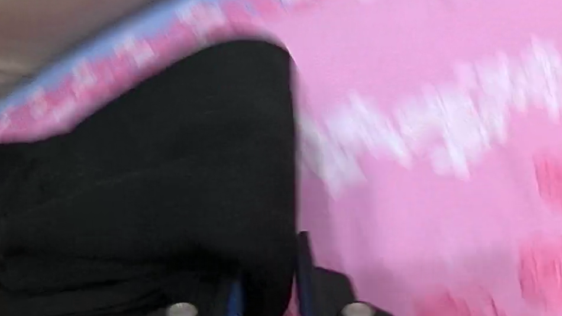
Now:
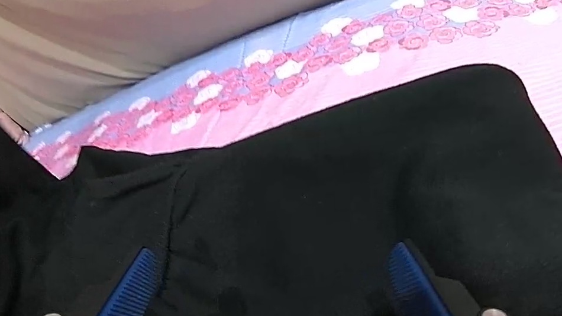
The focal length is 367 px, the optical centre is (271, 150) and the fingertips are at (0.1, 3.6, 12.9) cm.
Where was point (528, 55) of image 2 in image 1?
[345, 27]
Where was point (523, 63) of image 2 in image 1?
[338, 34]
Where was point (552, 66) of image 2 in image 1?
[364, 36]
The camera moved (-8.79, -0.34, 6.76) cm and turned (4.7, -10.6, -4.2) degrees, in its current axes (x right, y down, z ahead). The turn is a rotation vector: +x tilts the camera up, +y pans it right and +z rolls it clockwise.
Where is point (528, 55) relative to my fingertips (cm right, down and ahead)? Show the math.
In image 1: (345, 27)
Lens distortion: too large to triangulate
Depth ≈ 23.5 cm
Right of the camera ≈ 20.8 cm
Down from the camera ≈ -7.7 cm
From the fingertips = (right, down, depth) - fingertips = (20.8, -7.7, 23.5) - (0.1, 3.6, 12.9) = (20.7, -11.3, 10.6) cm
Would the fingertips close on that exact spot? no
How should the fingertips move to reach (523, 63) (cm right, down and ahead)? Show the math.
In image 1: (338, 34)
Lens distortion: too large to triangulate
Depth ≈ 23.1 cm
Right of the camera ≈ 19.8 cm
Down from the camera ≈ -6.9 cm
From the fingertips = (right, down, depth) - fingertips = (19.8, -6.9, 23.1) - (0.1, 3.6, 12.9) = (19.7, -10.5, 10.2) cm
Would the fingertips close on that exact spot? no
